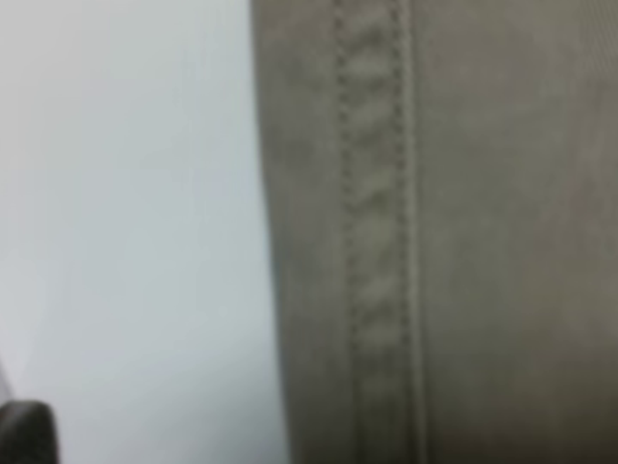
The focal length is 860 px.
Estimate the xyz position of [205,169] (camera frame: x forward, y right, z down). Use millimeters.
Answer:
(115, -14, -8)

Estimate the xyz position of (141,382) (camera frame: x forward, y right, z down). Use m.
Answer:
(0.123, -0.023, 0.021)

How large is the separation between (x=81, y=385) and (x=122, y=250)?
0.021 metres

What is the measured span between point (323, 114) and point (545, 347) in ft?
0.145

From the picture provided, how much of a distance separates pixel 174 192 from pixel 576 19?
0.185 ft

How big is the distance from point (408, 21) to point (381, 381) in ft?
0.161

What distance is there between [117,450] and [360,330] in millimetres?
40

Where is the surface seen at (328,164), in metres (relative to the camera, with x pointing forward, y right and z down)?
(0.113, 0.003, -0.009)

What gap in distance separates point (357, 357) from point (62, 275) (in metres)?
0.042

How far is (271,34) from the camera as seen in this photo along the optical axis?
0.359 feet

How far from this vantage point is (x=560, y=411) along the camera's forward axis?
119mm

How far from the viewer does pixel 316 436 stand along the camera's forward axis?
0.124 meters

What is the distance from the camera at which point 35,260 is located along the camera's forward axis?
11.9 cm

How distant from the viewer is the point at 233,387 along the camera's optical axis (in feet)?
0.402

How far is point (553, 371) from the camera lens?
0.387 ft

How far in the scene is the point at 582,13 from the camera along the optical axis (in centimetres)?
10.7

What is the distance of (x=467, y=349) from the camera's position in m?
0.117

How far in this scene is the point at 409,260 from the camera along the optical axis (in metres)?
0.115
